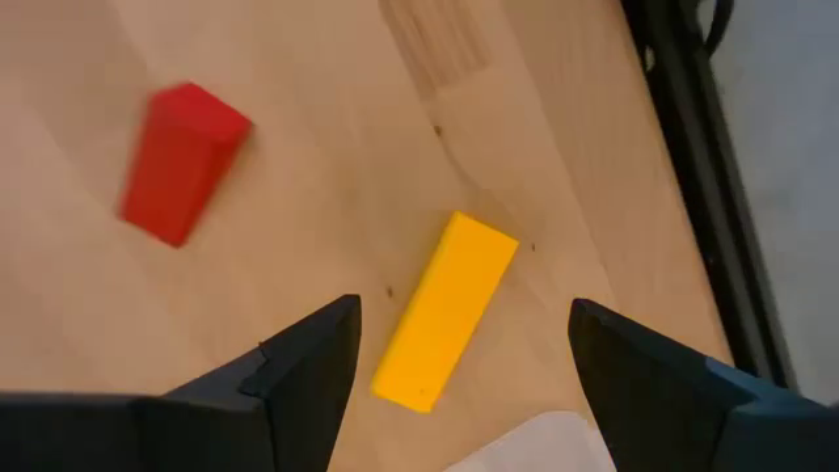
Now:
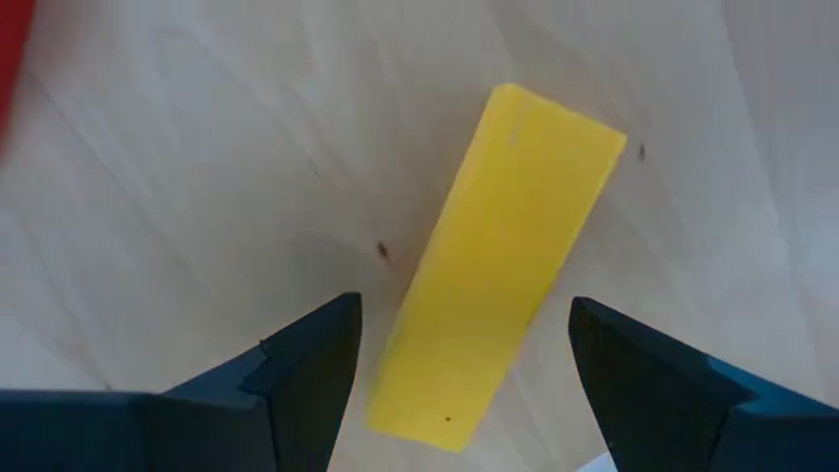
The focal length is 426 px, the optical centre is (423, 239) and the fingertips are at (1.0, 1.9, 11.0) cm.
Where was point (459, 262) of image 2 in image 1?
[431, 302]
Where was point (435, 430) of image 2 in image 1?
[414, 397]
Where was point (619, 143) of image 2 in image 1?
[515, 244]
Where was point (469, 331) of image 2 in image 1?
[435, 339]
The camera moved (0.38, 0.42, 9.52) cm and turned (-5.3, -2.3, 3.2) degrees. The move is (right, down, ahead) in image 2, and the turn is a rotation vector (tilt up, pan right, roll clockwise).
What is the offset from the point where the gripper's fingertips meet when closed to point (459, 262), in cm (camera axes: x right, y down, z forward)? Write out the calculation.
Match in image 1: (431, 302)
Lens distortion: small, but there's too little parallax to triangulate reliably
Depth ≈ 10.3 cm
Right of the camera = (x - centre x) · depth / focal length = (459 - 423) · 10.3 / 426 = 0.9 cm
Down from the camera = (y - centre y) · depth / focal length = (262 - 239) · 10.3 / 426 = 0.6 cm
From the fingertips = (right, down, depth) - fingertips = (0.9, 0.6, 10.3) - (1.0, 1.9, 11.0) = (-0.1, -1.3, -0.7) cm
Between the fingers? maybe
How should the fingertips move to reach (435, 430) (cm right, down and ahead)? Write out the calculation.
Match in image 1: (414, 397)
Lens distortion: small
With the camera's turn undone = (414, 397) rotated by (5.3, 2.3, -3.2) degrees = (439, 353)
Parallax in y = 353 - 430 = -77 px
Pixels from centre = 353 - 239 = 114 px
Depth = (focal length · move down - pixels from centre · move ahead) / parallax = (426 · 0.42 - 114 · 9.52) / (-77) = (178.92 - 1085.28) / (-77) = -906.36 / (-77) = 11.8 cm
Right of the camera = (x - centre x) · depth / focal length = (435 - 423) · 11.8 / 426 = 0.3 cm
Down from the camera = (y - centre y) · depth / focal length = (430 - 239) · 11.8 / 426 = 5.3 cm
From the fingertips = (right, down, depth) - fingertips = (0.3, 5.3, 11.8) - (1.0, 1.9, 11.0) = (-0.7, 3.4, 0.8) cm
Between the fingers? no
